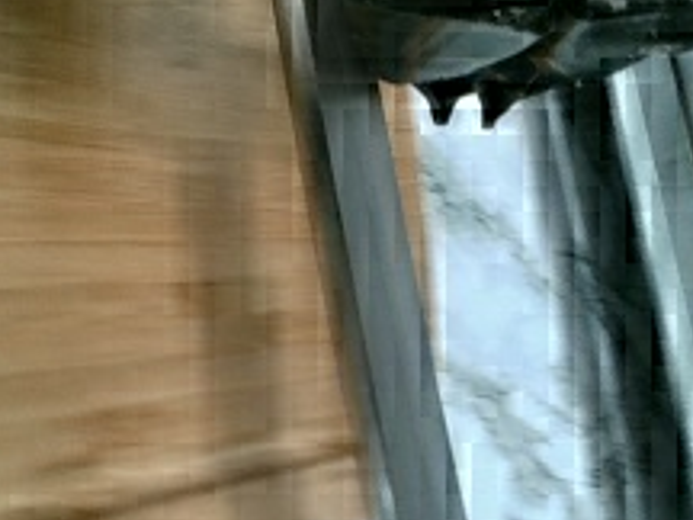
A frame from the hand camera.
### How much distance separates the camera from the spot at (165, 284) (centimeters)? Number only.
18.1

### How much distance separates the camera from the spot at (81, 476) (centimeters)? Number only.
16.0

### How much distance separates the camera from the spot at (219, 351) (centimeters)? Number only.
18.8

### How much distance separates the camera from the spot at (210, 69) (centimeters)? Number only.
20.3

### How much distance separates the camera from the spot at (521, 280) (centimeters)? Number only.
31.3

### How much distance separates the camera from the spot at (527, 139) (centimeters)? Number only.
33.5

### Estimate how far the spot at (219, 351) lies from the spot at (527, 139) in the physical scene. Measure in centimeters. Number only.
17.9

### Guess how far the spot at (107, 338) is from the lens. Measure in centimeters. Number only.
16.9

